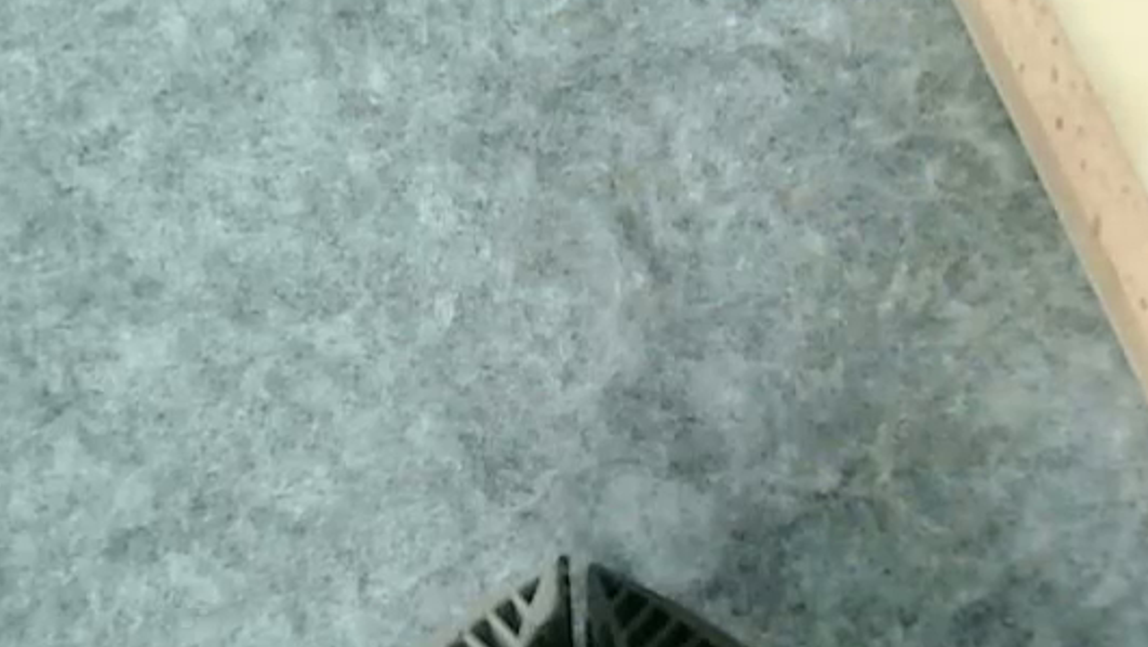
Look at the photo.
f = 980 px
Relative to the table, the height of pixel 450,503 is 0.0 centimeters.
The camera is 13.7 centimeters above the table.
